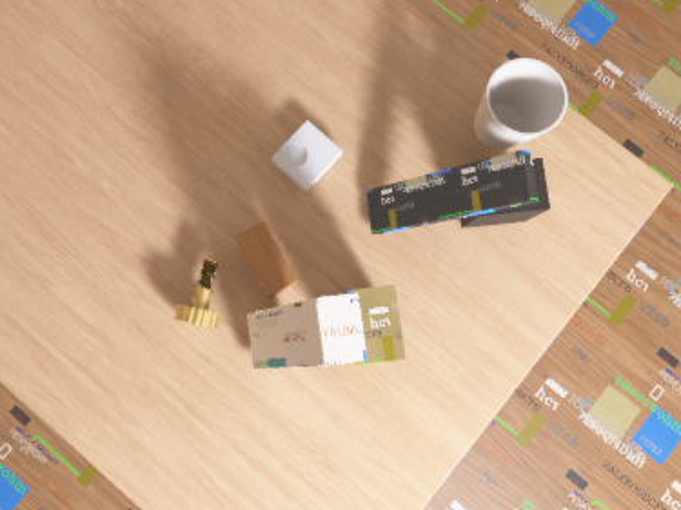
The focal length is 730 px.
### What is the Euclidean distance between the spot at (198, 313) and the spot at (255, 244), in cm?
9.7 cm

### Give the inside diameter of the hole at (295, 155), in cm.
2.7 cm

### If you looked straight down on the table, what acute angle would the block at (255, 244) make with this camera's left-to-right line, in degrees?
61°

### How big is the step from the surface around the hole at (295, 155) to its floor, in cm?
0.6 cm

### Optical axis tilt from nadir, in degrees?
7°

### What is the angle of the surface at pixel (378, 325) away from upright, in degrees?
90°

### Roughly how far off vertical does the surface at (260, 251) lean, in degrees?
90°

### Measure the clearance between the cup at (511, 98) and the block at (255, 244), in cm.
26.3 cm

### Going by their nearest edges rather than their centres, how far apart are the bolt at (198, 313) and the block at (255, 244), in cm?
2.9 cm

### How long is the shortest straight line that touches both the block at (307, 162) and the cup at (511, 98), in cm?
15.7 cm

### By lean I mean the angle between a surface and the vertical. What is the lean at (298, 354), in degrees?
24°

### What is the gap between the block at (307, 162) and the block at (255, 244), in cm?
6.1 cm

